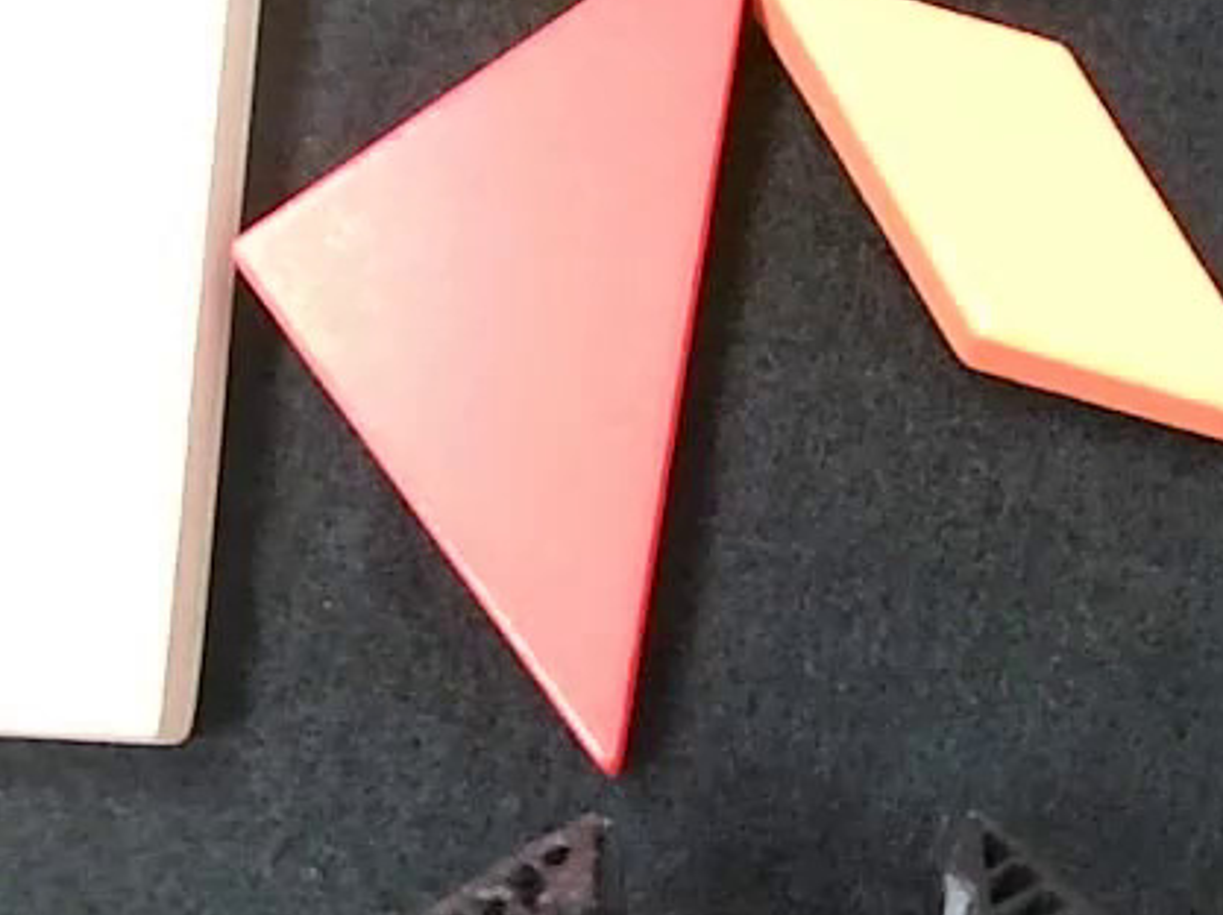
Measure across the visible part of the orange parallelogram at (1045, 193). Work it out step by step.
Real span ≈ 2.8 cm
Edge pixels: (914, 277), (1124, 144)
Span in pixels = √((1124 - 914)² + (277 - 144)²) = 249 px
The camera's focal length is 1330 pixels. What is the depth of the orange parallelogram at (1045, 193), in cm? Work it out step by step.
Distance = focal length × real span / span in pixels = 1330 × 2.8 / 249 = 15.0 cm
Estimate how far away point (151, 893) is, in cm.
14.2
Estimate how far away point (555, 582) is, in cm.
13.9
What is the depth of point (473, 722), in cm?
14.5
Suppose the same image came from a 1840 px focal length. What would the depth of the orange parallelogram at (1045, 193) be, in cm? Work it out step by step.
Distance = focal length × real span / span in pixels = 1840 × 2.8 / 249 = 20.7 cm
